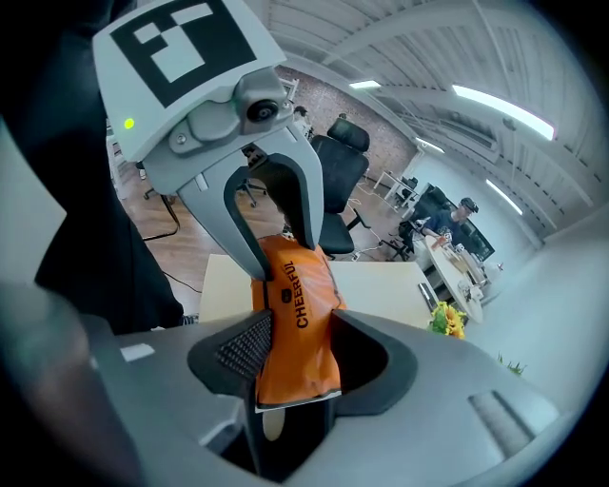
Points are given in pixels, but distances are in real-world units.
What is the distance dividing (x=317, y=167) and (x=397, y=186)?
520.2 cm

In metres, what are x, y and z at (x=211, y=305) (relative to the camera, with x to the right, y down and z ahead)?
(-0.196, 0.145, 0.262)

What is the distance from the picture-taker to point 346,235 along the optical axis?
44.18 inches

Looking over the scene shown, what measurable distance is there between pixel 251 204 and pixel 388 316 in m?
1.728

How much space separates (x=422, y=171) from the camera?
3.700m

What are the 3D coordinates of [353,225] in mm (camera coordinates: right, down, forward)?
(423, -105, 1162)

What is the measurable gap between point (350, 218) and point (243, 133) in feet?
7.860

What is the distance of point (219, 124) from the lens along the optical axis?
0.055m

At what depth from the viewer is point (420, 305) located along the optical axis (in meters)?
0.467

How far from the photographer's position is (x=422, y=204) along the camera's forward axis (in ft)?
4.908

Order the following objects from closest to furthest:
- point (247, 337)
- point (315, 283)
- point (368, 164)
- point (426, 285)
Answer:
point (247, 337) → point (315, 283) → point (426, 285) → point (368, 164)

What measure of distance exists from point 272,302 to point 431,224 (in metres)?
1.956

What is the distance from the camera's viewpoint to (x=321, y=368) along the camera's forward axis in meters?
0.083

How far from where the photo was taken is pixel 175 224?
1.129 metres

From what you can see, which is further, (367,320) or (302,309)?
(302,309)

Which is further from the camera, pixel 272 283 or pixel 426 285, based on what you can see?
pixel 426 285

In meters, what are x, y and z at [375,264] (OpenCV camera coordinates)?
(0.295, 0.108, 0.545)

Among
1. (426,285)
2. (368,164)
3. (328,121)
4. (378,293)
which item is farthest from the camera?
(328,121)

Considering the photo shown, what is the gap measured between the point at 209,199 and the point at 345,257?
5.354 feet

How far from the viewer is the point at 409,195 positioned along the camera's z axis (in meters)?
3.860

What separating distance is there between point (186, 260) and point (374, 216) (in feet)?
10.149

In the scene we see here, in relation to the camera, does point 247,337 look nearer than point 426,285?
Yes

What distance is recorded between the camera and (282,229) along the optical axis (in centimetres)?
160.7
